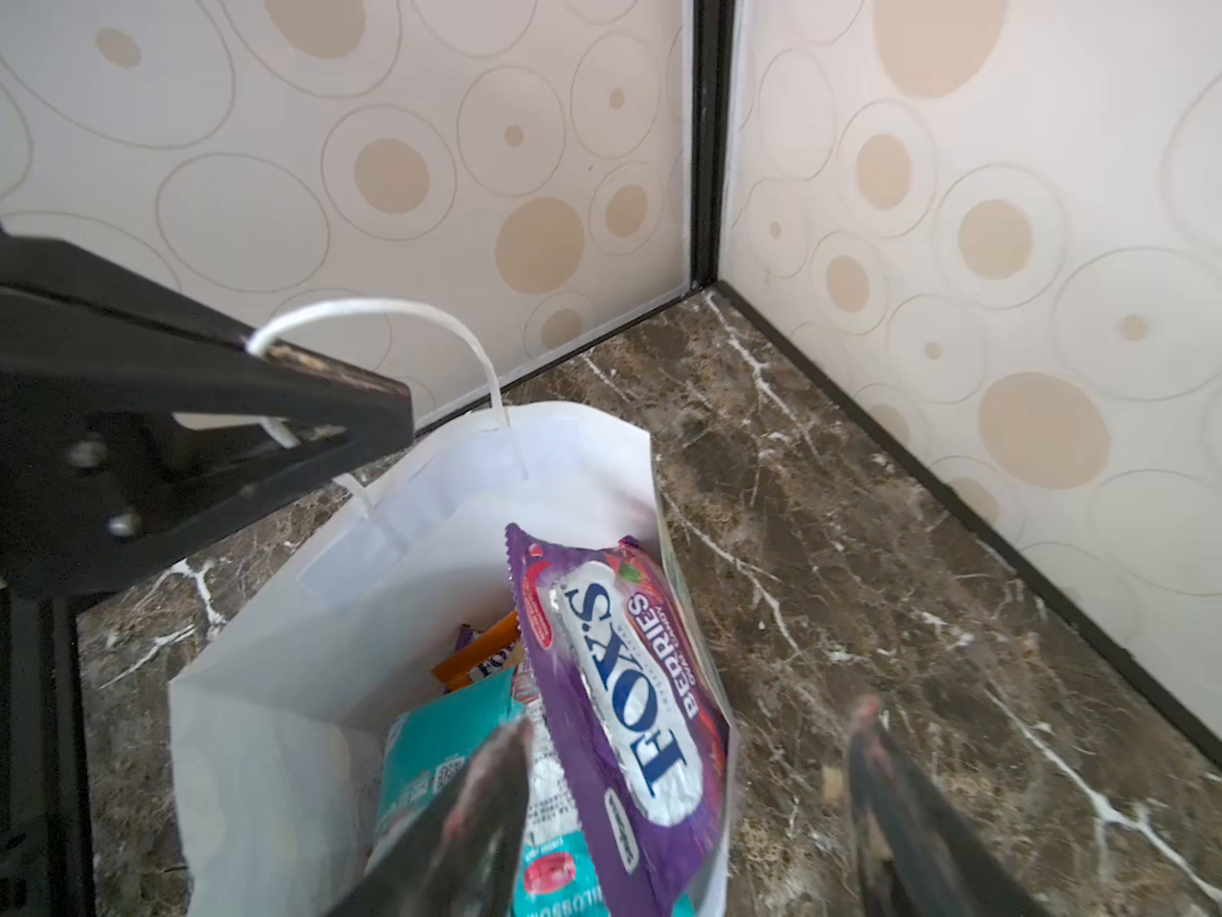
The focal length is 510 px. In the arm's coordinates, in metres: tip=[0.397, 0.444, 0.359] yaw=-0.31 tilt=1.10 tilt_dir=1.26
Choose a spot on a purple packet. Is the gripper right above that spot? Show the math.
Purple packet: at (627, 715)
Going straight down, the gripper lands at: (683, 803)
Error right in the image: about -0.022 m
Error up in the image: about 0.025 m
Image right, in the arm's axes = (cos(yaw), sin(yaw)) = (cos(-0.31), sin(-0.31)) = (0.952, -0.305)
Image up, in the arm's axes = (-sin(yaw), cos(yaw)) = (0.305, 0.952)
Move = error right * image right + error up * image up = -0.022 * (0.952, -0.305) + 0.025 * (0.305, 0.952) = (-0.013, 0.031) m
New position = tip + move = (0.397, 0.444) + (-0.013, 0.031) = (0.384, 0.475) m
Length of the move = sqrt((-0.013)^2 + 0.031^2) = 0.034 m
Lined up (within 0.02 m)? 0.034 >= 0.02, so no
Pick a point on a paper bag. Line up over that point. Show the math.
Paper bag: at (269, 715)
Going straight down, the gripper lands at: (683, 803)
Error right in the image: about -0.165 m
Error up in the image: about 0.026 m
Image right, in the arm's axes = (cos(yaw), sin(yaw)) = (cos(-0.31), sin(-0.31)) = (0.952, -0.305)
Image up, in the arm's axes = (-sin(yaw), cos(yaw)) = (0.305, 0.952)
Move = error right * image right + error up * image up = -0.165 * (0.952, -0.305) + 0.026 * (0.305, 0.952) = (-0.149, 0.075) m
New position = tip + move = (0.397, 0.444) + (-0.149, 0.075) = (0.248, 0.519) m
Length of the move = sqrt((-0.149)^2 + 0.075^2) = 0.167 m
Lined up to begin with (within 0.02 m)? 0.167 >= 0.02, so no
